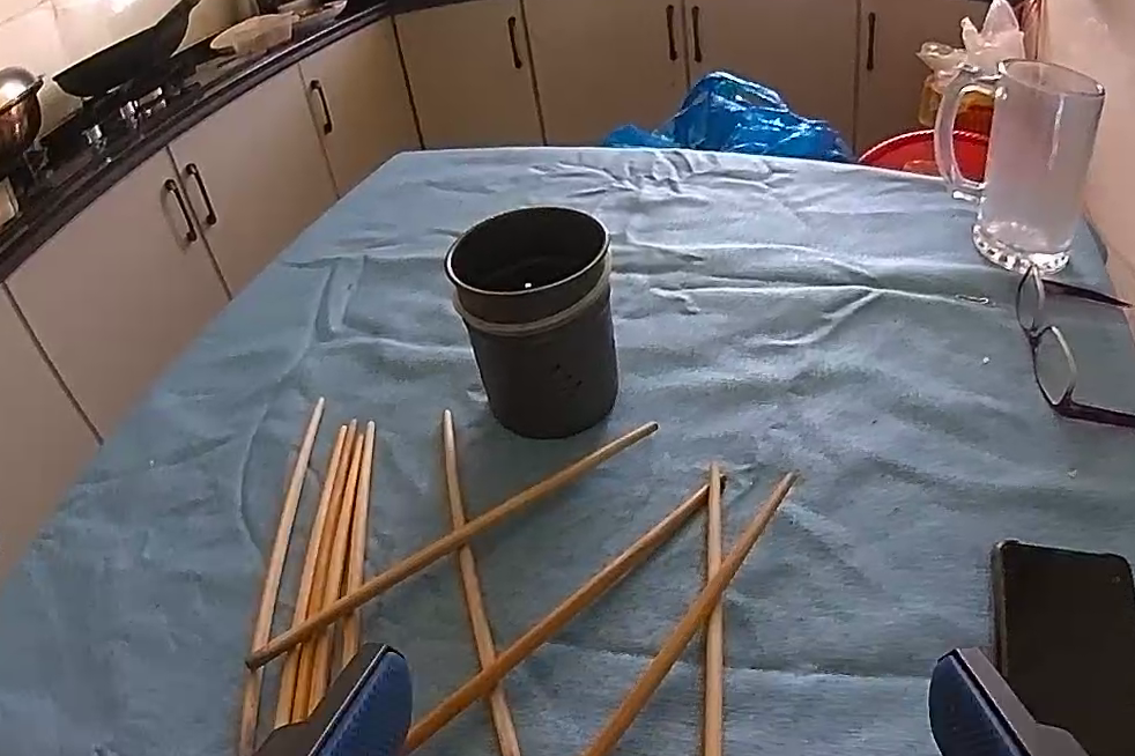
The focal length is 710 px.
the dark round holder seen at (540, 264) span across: 0.071 m
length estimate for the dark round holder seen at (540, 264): 0.125 m
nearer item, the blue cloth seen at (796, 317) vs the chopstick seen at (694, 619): the chopstick
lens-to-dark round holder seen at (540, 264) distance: 0.374 m
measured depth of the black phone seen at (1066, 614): 0.281 m
